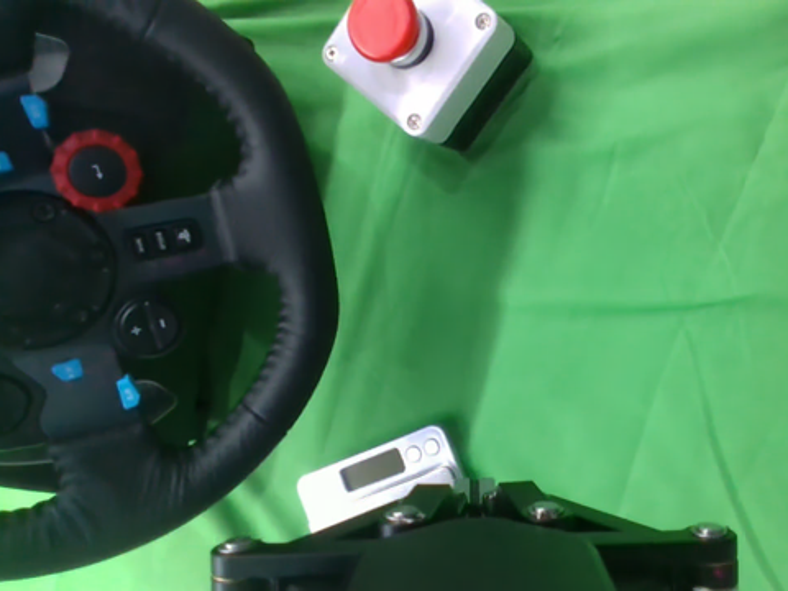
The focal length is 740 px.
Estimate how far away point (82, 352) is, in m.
0.341
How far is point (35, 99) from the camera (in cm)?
30.8
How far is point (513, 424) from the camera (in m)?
0.430
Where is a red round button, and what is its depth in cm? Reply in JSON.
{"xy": [381, 27], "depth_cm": 34.1}
